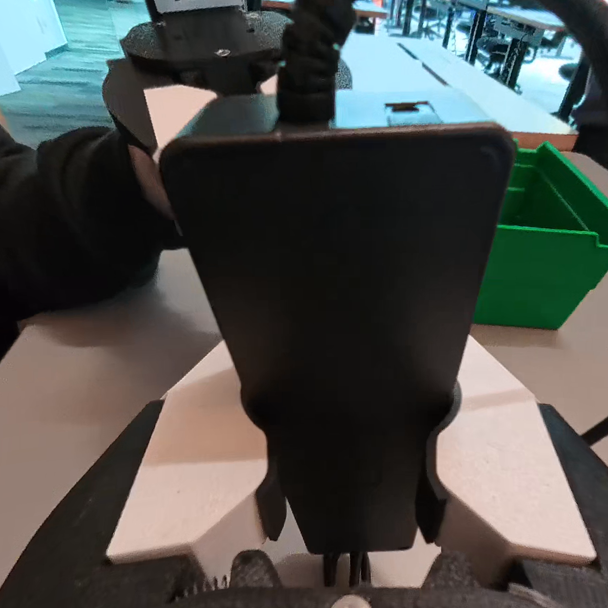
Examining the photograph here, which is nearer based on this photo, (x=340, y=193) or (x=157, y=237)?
(x=340, y=193)

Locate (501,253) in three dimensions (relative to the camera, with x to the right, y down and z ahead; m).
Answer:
(0.149, -0.037, 0.283)

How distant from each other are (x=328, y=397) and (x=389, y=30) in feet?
20.259

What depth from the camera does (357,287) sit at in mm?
66

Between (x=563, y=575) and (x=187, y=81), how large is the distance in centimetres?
19.3

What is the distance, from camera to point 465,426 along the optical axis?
0.254 feet

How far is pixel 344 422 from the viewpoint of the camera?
8.7 centimetres

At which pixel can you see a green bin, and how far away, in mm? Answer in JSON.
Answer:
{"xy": [539, 260], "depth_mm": 283}

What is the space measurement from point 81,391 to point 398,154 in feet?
0.972

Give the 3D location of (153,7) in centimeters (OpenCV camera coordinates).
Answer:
(-6.4, -12.8, 19.7)

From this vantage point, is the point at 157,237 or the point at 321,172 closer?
the point at 321,172

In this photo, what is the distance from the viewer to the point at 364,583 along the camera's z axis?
16.6 centimetres

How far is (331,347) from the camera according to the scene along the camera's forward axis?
0.074 m

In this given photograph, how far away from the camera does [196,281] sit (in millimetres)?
388

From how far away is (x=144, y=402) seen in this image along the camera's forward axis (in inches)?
10.93

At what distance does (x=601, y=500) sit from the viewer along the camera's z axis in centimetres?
5.9
